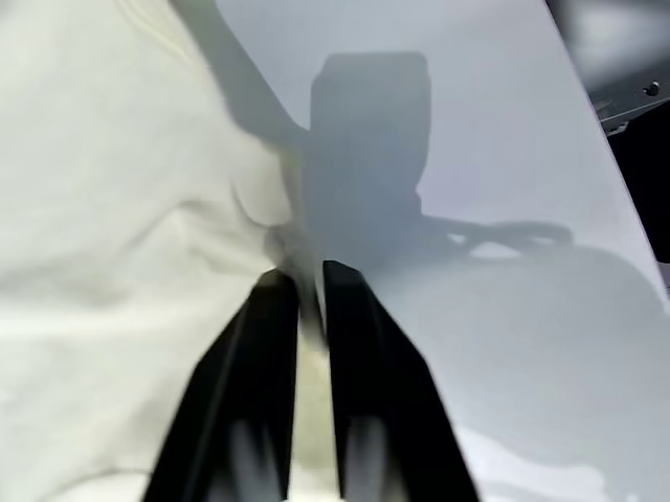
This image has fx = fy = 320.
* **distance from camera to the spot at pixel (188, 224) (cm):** 11
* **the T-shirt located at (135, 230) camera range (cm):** 12
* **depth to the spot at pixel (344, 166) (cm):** 12
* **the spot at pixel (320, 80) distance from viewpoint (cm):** 12
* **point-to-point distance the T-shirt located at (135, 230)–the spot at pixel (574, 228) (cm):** 16
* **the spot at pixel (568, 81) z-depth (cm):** 11
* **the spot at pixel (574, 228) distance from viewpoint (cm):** 11
